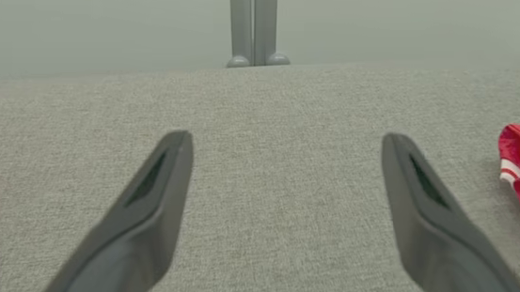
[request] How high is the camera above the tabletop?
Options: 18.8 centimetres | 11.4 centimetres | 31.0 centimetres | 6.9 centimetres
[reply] 18.8 centimetres
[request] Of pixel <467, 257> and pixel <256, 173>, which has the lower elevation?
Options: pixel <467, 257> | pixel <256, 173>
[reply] pixel <256, 173>
